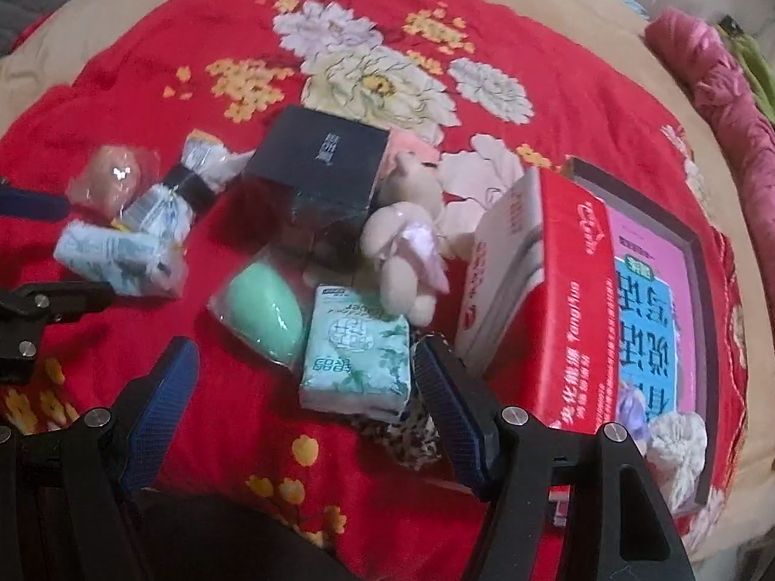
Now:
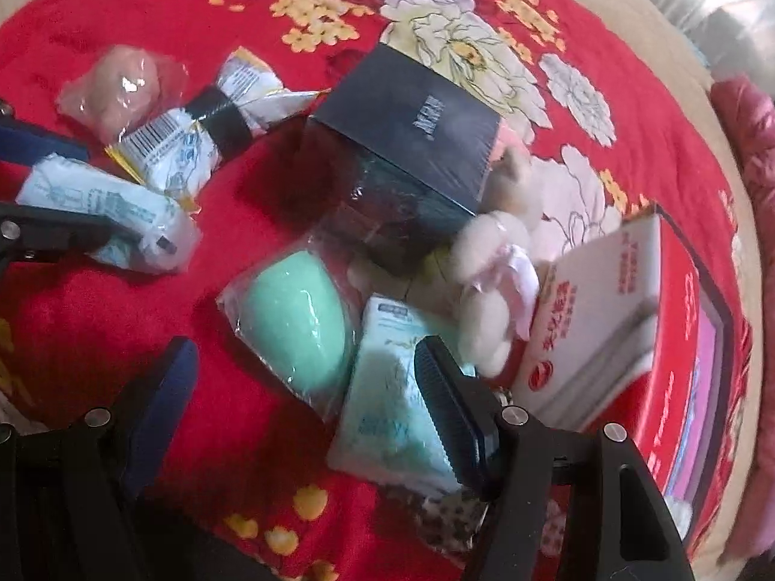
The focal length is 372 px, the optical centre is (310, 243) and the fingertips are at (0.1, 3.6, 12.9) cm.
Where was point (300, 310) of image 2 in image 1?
[265, 301]
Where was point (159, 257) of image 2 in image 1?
[160, 277]
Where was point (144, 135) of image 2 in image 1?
[137, 208]
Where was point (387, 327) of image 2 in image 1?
[330, 302]
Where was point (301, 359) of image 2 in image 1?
[270, 334]
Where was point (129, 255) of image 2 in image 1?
[139, 283]
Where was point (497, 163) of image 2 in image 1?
[392, 168]
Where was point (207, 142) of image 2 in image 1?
[182, 204]
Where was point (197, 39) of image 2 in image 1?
[160, 129]
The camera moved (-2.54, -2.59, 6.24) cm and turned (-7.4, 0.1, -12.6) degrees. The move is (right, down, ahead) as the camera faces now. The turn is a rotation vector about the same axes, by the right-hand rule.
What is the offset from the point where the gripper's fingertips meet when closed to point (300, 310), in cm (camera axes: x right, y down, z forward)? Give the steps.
Match in image 1: (265, 301)
Lens distortion: small
Without the rotation = (265, 301) rotated by (7.4, -0.1, 12.6) degrees = (259, 242)
Shift in y = 242 - 310 = -68 px
Pixels from centre = 242 - 243 = -1 px
Depth = (focal length × move down - pixels from centre × move ahead) / shift = (372 × (-2.59) - (-1) × 6.24) / (-68) = (-963.48 - (-6.24)) / (-68) = -957.24 / (-68) = 14.1 cm
Right of the camera = (x - centre x) × depth / focal length = (300 - 310) × 14.1 / 372 = -0.4 cm
Down from the camera = (y - centre y) × depth / focal length = (310 - 243) × 14.1 / 372 = 2.5 cm
From the fingertips = (right, down, depth) - fingertips = (-0.4, 2.5, 14.1) - (0.1, 3.6, 12.9) = (-0.5, -1.1, 1.2) cm
Would closing now pinch that exact spot? maybe
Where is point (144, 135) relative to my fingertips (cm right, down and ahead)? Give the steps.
Match in image 1: (137, 208)
Lens distortion: too large to triangulate
Estimated depth ≈ 16.1 cm
Right of the camera ≈ -8.0 cm
Down from the camera ≈ -5.2 cm
From the fingertips = (right, down, depth) - fingertips = (-8.0, -5.2, 16.1) - (0.1, 3.6, 12.9) = (-8.1, -8.8, 3.2) cm
Would closing now pinch that exact spot? no
